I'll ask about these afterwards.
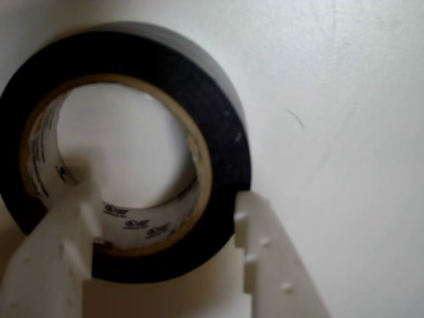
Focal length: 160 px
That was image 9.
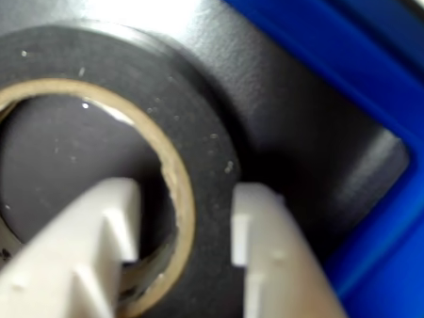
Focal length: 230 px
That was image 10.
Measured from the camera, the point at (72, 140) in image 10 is 5in away.
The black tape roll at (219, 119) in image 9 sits 4in from the camera.
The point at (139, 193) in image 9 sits 5in from the camera.
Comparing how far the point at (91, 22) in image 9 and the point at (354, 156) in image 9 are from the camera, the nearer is the point at (91, 22) in image 9.
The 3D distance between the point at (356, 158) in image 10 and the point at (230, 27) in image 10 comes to 4in.
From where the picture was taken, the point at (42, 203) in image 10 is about 5in away.
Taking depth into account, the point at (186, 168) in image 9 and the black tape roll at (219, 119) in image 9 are 2in apart.
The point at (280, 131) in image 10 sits 5in from the camera.
